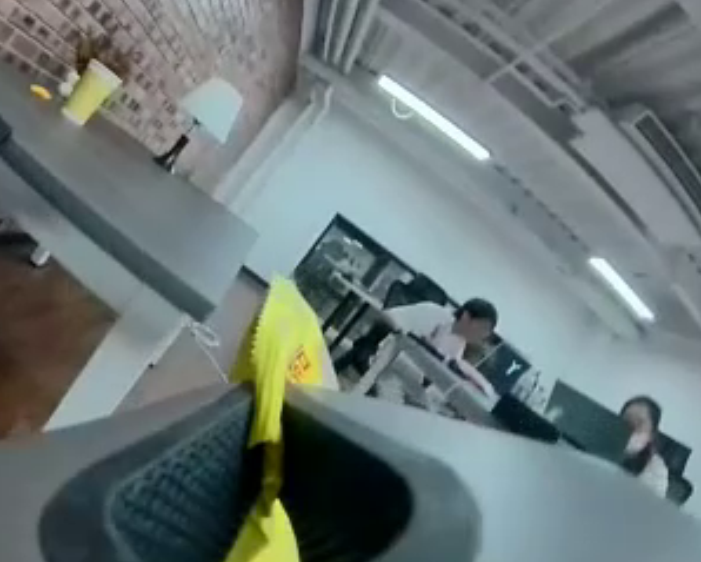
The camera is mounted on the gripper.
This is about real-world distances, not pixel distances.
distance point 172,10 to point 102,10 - 406 millimeters
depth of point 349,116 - 4155 millimeters
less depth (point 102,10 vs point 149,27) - point 102,10
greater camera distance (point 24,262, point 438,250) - point 438,250
